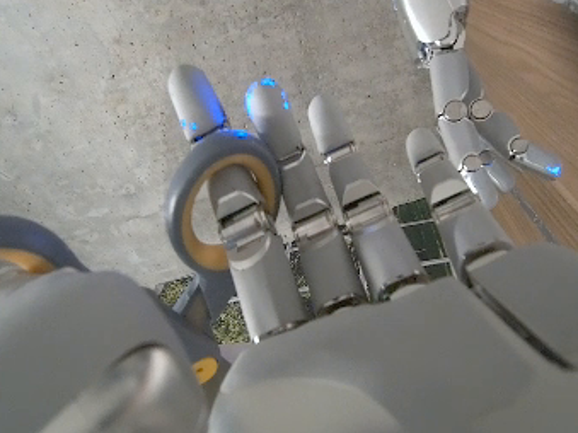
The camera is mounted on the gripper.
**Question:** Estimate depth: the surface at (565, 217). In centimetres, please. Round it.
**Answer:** Around 42 cm.

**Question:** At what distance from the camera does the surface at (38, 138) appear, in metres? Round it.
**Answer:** Around 1.01 m.

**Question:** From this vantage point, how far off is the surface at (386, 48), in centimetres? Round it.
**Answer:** Around 85 cm.

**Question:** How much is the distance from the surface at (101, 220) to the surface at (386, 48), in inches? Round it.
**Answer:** Around 36 in.

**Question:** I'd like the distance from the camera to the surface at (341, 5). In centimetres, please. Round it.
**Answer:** Around 80 cm.

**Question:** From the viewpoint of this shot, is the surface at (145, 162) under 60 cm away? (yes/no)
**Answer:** No.

